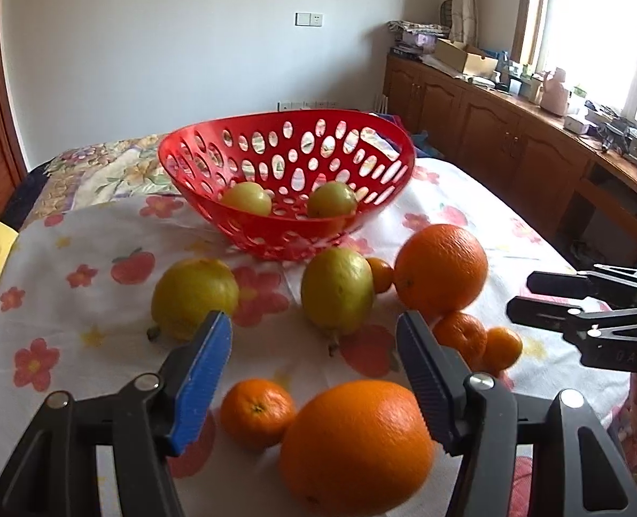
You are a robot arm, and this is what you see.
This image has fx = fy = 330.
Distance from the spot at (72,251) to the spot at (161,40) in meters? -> Somewhere around 1.748 m.
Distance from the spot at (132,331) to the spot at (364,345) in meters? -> Somewhere around 0.192 m.
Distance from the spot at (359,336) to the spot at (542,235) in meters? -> Somewhere around 1.359 m.
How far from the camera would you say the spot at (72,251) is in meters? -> 0.293 m, roughly.
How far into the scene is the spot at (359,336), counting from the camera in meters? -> Depth: 0.262 m.
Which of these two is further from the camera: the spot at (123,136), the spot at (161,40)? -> I think the spot at (123,136).
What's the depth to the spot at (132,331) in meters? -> That's 0.239 m.
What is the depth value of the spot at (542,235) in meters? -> 1.213 m, roughly.
